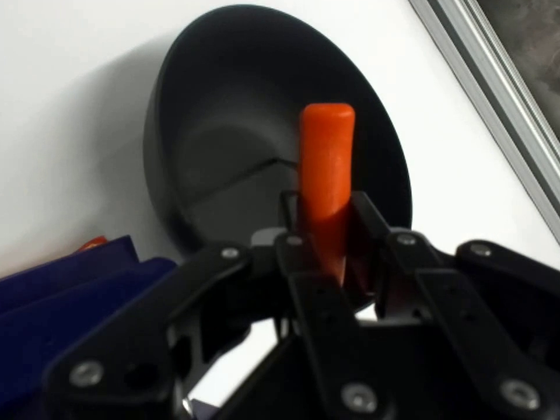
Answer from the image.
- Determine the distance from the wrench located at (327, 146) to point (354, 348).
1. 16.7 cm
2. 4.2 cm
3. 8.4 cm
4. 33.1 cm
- 3.
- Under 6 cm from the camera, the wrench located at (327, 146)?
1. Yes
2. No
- 2.
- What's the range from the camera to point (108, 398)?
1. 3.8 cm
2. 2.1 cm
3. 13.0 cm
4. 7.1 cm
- 4.
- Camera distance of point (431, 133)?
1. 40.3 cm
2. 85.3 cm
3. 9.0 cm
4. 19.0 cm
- 1.
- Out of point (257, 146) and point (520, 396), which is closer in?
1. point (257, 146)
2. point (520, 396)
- 2.
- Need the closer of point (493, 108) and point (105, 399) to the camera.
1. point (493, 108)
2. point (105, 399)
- 2.
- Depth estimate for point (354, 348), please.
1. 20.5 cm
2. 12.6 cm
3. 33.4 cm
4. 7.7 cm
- 4.
